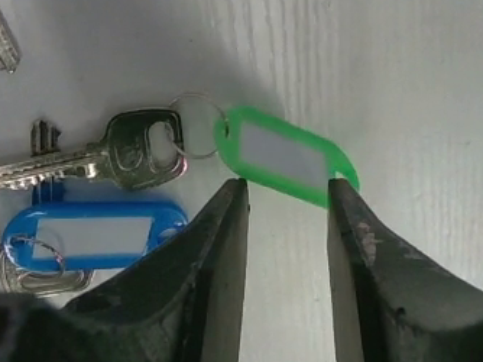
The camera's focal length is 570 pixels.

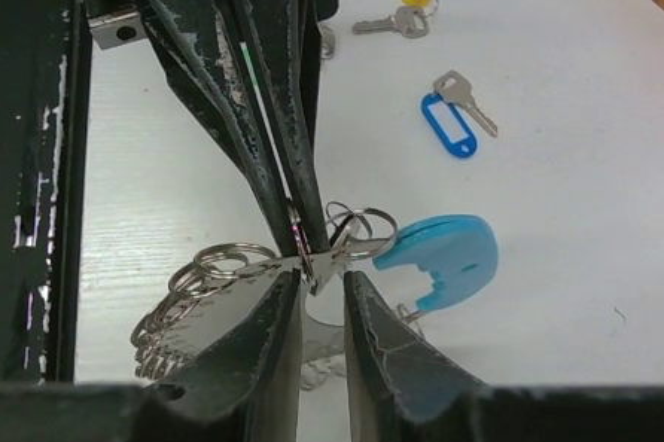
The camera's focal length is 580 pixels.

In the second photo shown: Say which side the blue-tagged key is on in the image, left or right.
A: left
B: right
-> B: right
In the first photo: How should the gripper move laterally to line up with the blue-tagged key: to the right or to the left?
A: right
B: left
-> B: left
